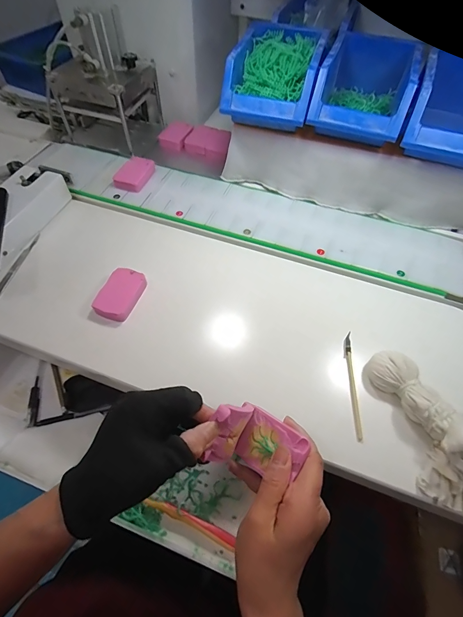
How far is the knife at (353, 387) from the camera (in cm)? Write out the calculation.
Edge pixels: (346, 335), (358, 442)
True size across the view ≈ 12.4 cm
Size in pixels = √((358 - 346)² + (442 - 335)²) = 108 px
Focal length ≈ 320 px
Distance = focal length × true size / size in pixels = 320 × 12.4 / 108 = 36.7 cm
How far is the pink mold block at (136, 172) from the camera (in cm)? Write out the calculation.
Edge pixels: (147, 159), (122, 189)
True size across the view ≈ 6.9 cm
Size in pixels = √((147 - 122)² + (189 - 159)²) = 39 px
Distance = focal length × true size / size in pixels = 320 × 6.9 / 39 = 56.6 cm
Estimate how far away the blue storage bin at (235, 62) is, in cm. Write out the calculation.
Edge pixels: (282, 24), (265, 127)
True size across the view ≈ 15.9 cm
Size in pixels = √((282 - 265)² + (127 - 24)²) = 104 px
Distance = focal length × true size / size in pixels = 320 × 15.9 / 104 = 48.9 cm
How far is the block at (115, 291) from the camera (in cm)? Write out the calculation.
Edge pixels: (133, 270), (104, 318)
True size across the view ≈ 7.3 cm
Size in pixels = √((133 - 104)² + (318 - 270)²) = 56 px
Distance = focal length × true size / size in pixels = 320 × 7.3 / 56 = 41.7 cm
